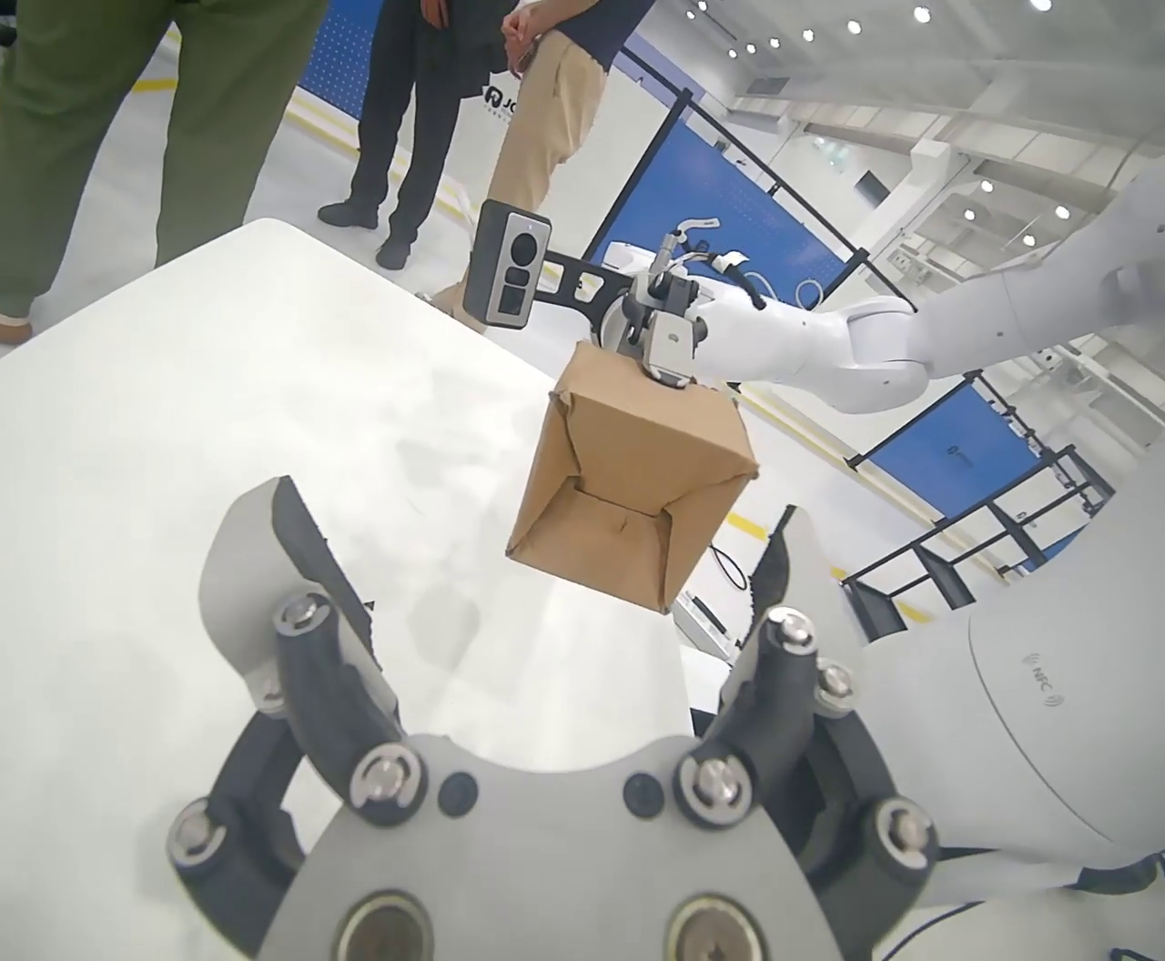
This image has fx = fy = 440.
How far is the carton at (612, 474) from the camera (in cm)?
16.6
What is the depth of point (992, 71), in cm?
354.6
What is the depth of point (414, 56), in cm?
145.8
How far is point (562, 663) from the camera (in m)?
0.36
